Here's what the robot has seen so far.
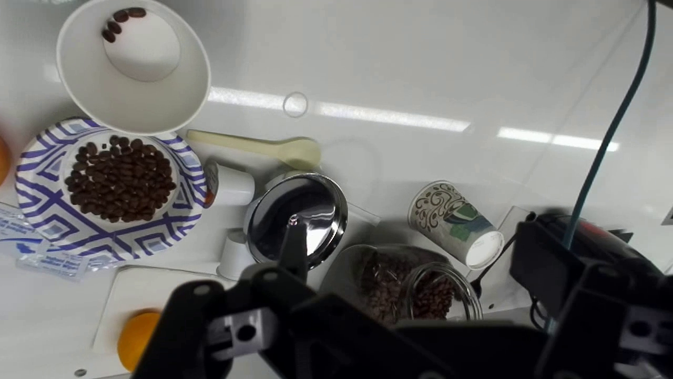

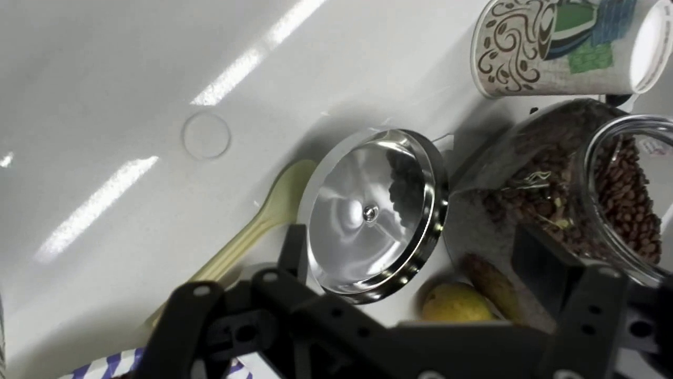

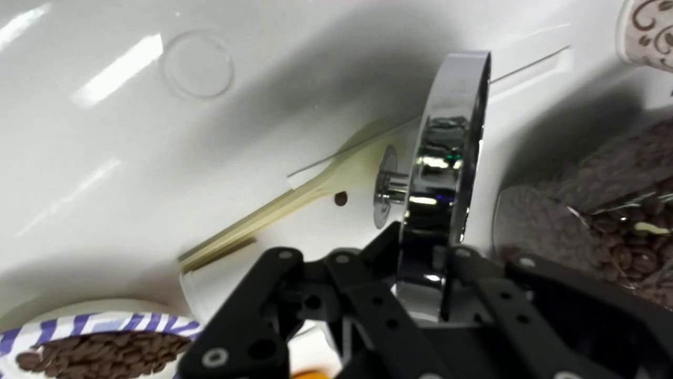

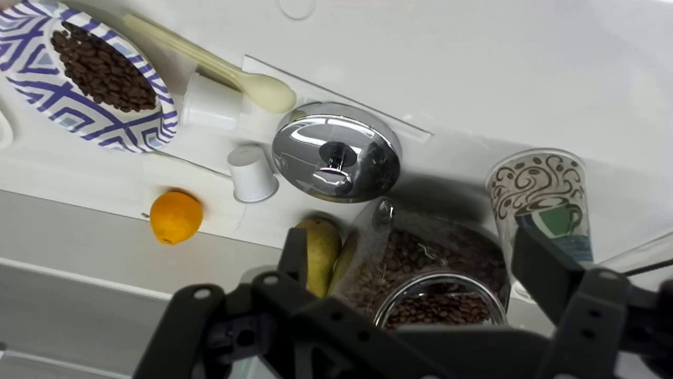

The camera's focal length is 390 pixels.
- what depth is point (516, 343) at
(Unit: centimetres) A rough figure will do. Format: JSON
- {"answer_cm": 9}
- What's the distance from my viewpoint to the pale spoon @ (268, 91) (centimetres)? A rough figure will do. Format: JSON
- {"answer_cm": 34}
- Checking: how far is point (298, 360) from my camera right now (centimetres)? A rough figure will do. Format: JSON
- {"answer_cm": 10}
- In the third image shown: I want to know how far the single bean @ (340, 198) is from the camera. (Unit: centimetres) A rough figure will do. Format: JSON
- {"answer_cm": 23}
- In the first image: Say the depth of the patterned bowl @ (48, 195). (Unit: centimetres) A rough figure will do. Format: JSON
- {"answer_cm": 35}
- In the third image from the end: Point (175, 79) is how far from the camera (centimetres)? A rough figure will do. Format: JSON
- {"answer_cm": 20}
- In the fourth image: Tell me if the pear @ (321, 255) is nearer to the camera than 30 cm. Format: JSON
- {"answer": false}
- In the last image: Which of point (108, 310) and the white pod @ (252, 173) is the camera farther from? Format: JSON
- {"answer": "point (108, 310)"}
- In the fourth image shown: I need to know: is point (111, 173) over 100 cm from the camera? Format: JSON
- {"answer": false}
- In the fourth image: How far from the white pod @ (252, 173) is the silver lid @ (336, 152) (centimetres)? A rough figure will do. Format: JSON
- {"answer_cm": 9}
